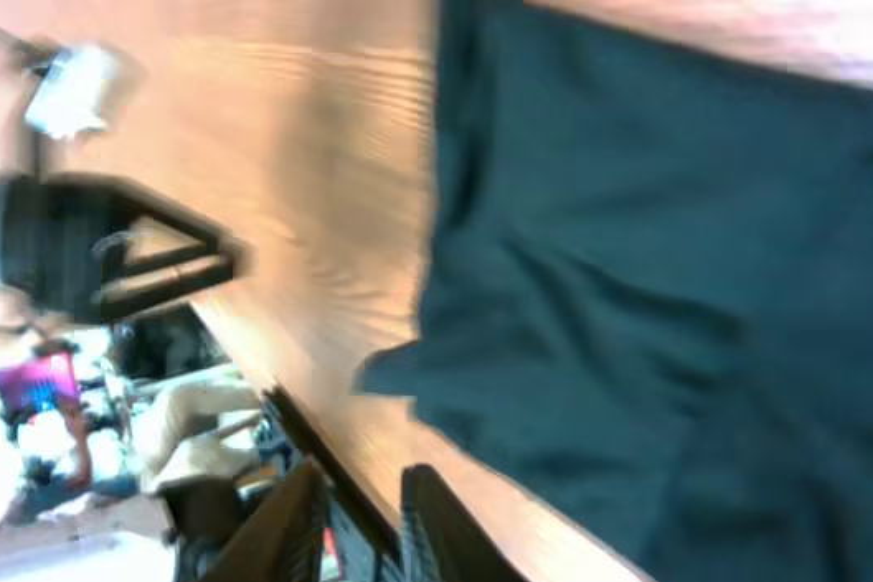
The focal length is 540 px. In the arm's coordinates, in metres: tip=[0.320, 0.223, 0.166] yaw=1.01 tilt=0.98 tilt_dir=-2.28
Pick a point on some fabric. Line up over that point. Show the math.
Fabric: at (649, 356)
Spot straight below the gripper: (772, 312)
Error right in the picture ≈ -0.037 m
Error up in the picture ≈ -0.031 m
Picture right, in the arm's axes = (cos(yaw), sin(yaw)) = (cos(1.01), sin(1.01)) = (0.532, 0.847)
Picture up, in the arm's axes = (-sin(yaw), cos(yaw)) = (-0.847, 0.532)
Move = error right × picture right + error up × picture up = -0.037 × (0.532, 0.847) + (-0.031) × (-0.847, 0.532) = (0.007, -0.048) m
Target = tip + move = (0.320, 0.223) + (0.007, -0.048) = (0.327, 0.175) m
Distance to move = √(0.007² + (-0.048)²) = 0.049 m
Lined up already (within 0.02 m)? 0.049 ≥ 0.02, so no
